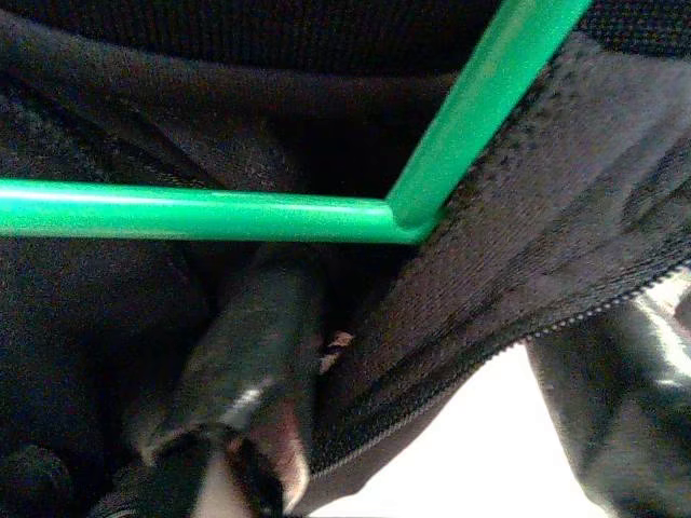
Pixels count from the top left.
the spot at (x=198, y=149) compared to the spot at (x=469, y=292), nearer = the spot at (x=469, y=292)
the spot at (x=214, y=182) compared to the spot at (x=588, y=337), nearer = the spot at (x=588, y=337)
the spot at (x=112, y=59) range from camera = 7 cm
